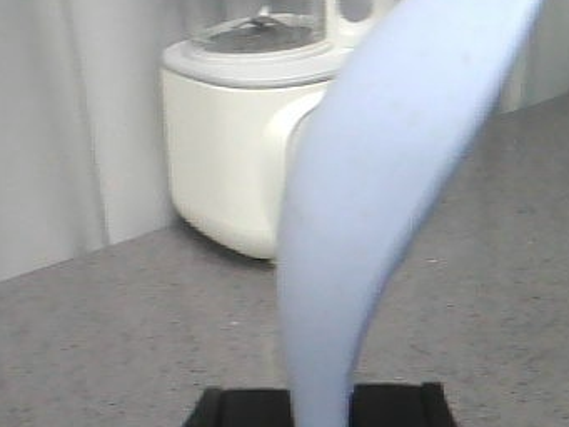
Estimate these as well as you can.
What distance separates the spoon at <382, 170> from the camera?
Somewhere near 9.1 centimetres.

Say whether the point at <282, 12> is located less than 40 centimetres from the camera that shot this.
no

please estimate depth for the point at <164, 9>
Roughly 73.0 centimetres.

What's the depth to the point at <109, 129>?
75.0 centimetres from the camera.

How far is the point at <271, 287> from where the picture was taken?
Close to 68.5 centimetres.

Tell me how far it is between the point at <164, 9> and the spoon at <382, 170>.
That's roughly 67.2 centimetres.

